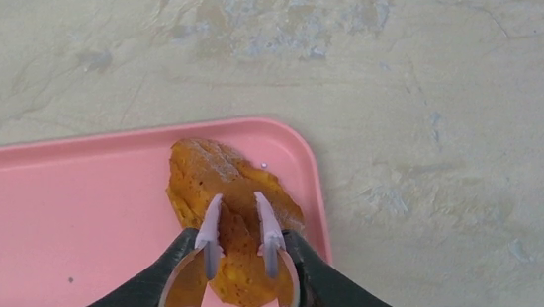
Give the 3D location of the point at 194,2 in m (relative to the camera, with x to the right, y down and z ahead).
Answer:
(-0.051, -0.099, 0.289)

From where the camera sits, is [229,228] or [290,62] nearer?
[229,228]

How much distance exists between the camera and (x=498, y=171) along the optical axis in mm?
252

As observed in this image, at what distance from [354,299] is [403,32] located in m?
0.236

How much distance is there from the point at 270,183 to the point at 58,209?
4.75 inches

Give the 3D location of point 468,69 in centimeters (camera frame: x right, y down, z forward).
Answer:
(12.0, -5.1, 27.6)

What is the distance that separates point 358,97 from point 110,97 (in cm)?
15.1

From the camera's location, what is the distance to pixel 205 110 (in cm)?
26.0

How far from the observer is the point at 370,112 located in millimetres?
263

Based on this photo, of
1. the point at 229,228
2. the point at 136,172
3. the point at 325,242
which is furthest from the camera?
the point at 136,172

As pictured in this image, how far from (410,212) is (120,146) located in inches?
6.66

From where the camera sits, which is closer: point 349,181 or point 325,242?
point 325,242

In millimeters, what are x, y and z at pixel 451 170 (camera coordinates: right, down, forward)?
(102, 10, 251)

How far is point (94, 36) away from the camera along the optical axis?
0.277 metres

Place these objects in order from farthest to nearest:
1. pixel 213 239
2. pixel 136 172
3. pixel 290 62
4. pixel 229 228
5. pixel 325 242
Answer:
1. pixel 290 62
2. pixel 136 172
3. pixel 325 242
4. pixel 229 228
5. pixel 213 239

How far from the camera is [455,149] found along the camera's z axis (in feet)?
0.840

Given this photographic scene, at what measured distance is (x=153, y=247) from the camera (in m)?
0.227

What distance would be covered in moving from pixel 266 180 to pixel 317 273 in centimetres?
12.8

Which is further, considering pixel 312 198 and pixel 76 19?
pixel 76 19

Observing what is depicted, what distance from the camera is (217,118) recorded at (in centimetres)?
25.8

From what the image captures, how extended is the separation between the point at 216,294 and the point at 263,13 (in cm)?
18.0

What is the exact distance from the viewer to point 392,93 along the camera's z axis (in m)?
0.268

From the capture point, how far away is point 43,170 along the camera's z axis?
0.790ft
